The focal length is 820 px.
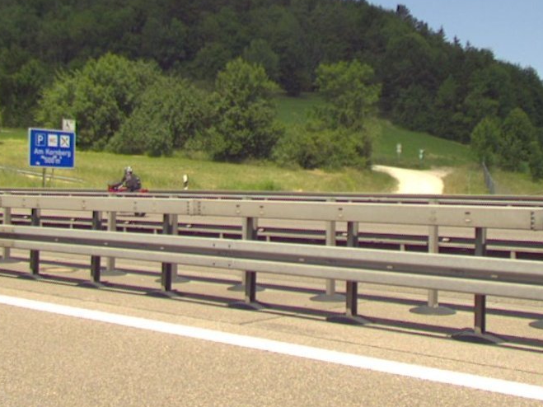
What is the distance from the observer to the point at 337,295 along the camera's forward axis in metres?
10.0

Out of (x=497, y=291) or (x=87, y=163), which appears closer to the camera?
(x=497, y=291)

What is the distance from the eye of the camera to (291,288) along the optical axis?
434 inches

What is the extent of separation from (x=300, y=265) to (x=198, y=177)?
58777mm

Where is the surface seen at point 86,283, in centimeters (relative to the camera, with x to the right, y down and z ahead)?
(-254, 107, 1124)

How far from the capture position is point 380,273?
24.8 feet

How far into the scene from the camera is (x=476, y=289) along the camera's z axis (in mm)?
6965

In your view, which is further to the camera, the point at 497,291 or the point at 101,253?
the point at 101,253

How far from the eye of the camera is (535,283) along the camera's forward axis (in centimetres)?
671

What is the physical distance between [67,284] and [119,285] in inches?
29.8

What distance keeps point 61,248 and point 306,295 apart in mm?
3159

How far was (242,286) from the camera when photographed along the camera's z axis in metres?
10.5

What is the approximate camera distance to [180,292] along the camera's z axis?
34.1ft

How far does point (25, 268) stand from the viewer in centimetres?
1344

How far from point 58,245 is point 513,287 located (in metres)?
6.00

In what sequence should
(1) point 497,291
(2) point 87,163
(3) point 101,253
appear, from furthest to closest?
1. (2) point 87,163
2. (3) point 101,253
3. (1) point 497,291

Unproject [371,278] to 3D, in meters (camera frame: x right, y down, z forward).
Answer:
(0.90, 0.66, 7.61)

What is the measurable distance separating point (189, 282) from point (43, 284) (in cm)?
204

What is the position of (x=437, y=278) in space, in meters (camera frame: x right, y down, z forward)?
(1.41, 0.62, 7.19)

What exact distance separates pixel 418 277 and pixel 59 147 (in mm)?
38979

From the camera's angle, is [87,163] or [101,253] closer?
[101,253]

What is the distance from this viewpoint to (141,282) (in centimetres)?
1166

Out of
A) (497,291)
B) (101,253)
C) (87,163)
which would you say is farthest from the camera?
(87,163)
